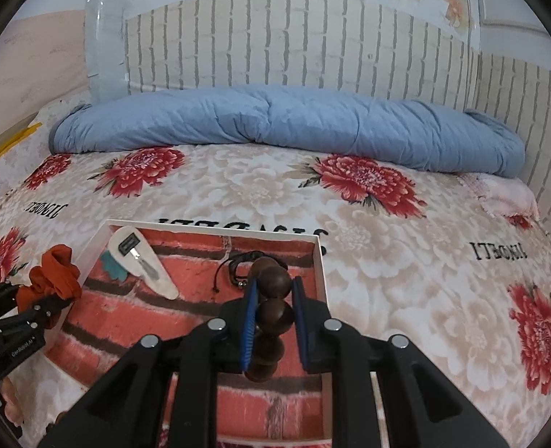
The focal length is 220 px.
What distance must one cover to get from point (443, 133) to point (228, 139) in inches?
25.86

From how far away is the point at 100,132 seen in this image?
561 mm

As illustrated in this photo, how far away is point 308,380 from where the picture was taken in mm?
176

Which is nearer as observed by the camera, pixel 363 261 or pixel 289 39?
pixel 363 261

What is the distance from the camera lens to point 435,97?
76.2 cm

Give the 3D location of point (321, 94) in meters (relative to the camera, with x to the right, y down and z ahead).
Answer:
(0.151, -0.419, 0.626)

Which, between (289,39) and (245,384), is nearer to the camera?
(245,384)

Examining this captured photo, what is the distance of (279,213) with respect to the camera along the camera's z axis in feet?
1.206

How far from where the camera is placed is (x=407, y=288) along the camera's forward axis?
254 millimetres

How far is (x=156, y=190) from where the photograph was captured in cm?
41.6

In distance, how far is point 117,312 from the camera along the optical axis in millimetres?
207

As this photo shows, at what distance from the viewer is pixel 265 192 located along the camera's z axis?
1.371 ft

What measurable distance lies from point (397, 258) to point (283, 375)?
0.226 meters

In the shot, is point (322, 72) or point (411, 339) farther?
point (322, 72)

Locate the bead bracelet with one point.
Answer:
(271, 301)

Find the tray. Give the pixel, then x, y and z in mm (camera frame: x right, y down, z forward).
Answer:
[318,269], at (52, 55, 264)

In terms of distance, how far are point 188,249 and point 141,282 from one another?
0.270 ft

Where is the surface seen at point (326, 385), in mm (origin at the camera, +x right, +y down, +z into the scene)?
(47, 147, 160)

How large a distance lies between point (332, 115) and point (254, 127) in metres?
0.222
